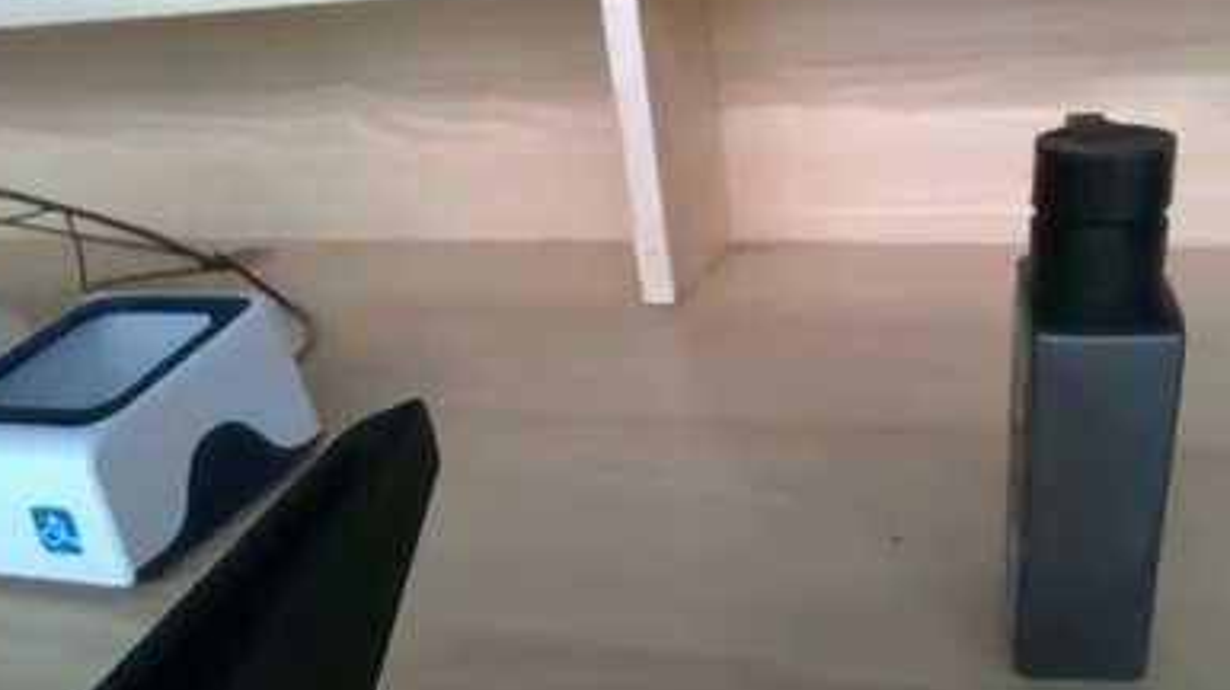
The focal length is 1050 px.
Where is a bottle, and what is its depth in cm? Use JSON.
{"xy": [1091, 423], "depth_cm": 23.8}
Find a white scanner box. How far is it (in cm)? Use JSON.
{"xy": [75, 448], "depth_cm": 34.0}
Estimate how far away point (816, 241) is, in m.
0.611
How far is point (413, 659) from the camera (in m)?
0.319
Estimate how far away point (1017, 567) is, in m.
0.272
